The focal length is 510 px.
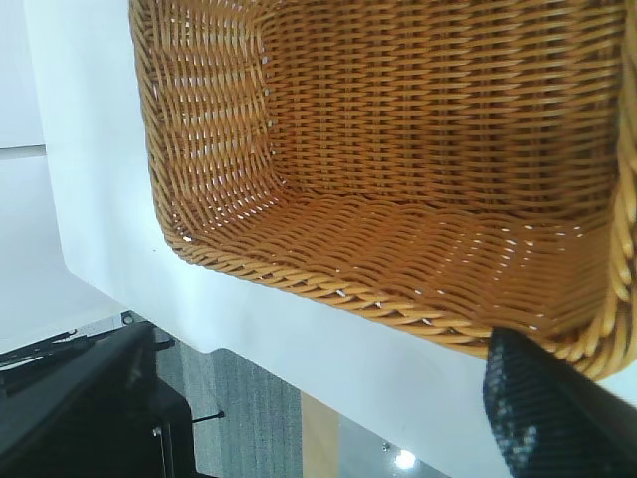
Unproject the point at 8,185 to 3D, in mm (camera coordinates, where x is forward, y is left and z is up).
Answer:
(784, 477, 70)

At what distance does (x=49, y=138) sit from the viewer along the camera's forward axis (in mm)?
736

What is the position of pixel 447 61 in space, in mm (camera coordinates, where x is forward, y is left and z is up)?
(258, -64, 86)

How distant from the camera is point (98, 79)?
57.7cm

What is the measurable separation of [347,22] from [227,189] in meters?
0.137

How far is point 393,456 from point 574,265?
0.214 m

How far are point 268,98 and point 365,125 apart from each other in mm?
88

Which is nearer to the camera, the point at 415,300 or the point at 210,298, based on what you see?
the point at 415,300

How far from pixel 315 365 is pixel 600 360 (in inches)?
10.64

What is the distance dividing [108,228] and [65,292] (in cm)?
30.4

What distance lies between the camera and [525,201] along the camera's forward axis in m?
0.247

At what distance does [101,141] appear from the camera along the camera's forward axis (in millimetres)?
609

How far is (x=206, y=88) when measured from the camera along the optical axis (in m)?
0.339

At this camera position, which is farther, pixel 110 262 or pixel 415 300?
pixel 110 262

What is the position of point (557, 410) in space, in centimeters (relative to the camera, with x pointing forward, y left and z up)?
(9.0, -4.2, -3.2)

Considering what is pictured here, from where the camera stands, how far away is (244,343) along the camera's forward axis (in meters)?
0.467

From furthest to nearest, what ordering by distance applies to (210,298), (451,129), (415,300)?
(210,298), (451,129), (415,300)

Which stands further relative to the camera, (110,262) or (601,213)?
(110,262)

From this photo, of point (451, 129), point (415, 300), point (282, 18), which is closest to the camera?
point (415, 300)

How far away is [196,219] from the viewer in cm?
34.2

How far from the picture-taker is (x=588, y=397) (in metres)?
0.088

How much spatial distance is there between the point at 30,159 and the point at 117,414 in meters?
0.818

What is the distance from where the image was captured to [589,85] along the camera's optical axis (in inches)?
8.57
